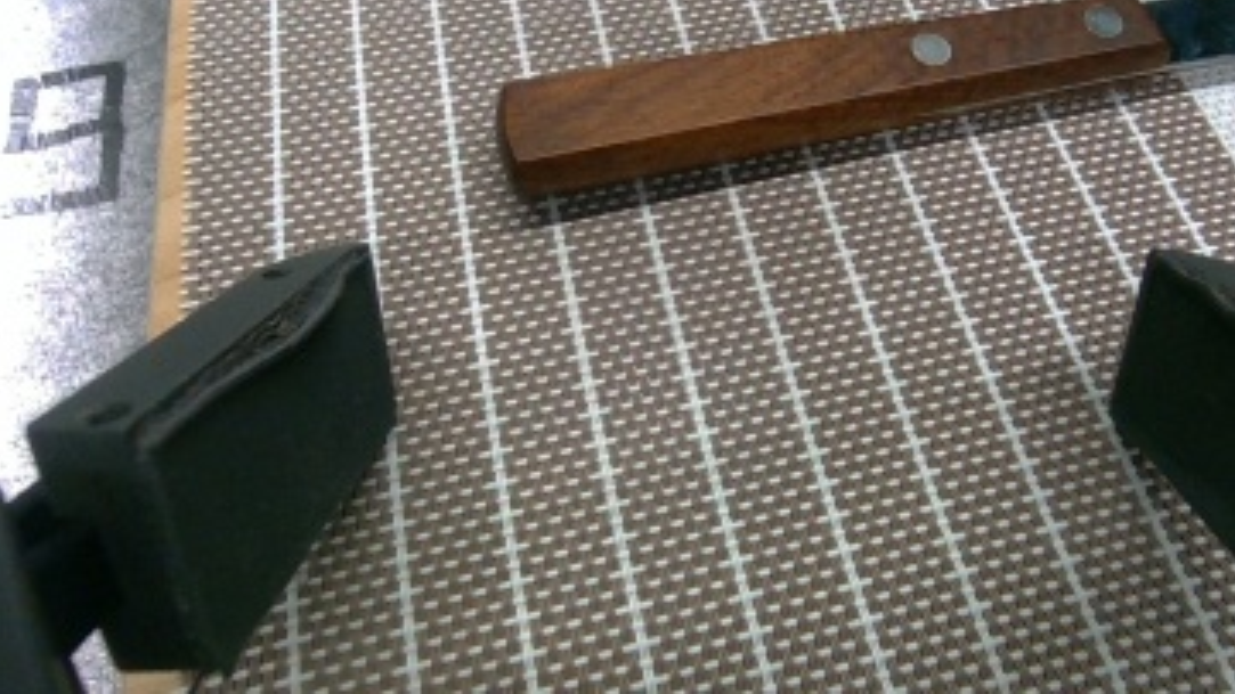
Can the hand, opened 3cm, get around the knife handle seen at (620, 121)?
Yes
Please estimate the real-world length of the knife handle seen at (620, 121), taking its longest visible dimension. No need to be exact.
10cm
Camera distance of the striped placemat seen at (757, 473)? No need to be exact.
9cm
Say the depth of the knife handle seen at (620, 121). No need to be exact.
10cm
